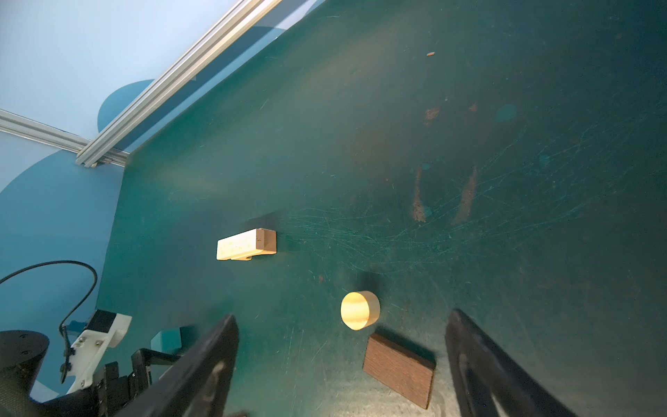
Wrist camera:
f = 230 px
> If someone slid the short tan wooden cylinder near [360, 306] over to the dark brown wooden brick near [401, 369], would it travel up or down in the frame?
A: up
B: down
B
> Left or right: which lateral move takes the gripper away from the short tan wooden cylinder near [360, 306]?
A: right
B: left
B
> Assuming the gripper stays put, which way should the dark brown wooden brick near [401, 369] be moved to align with it? Pick left or right.
A: right
B: left
B
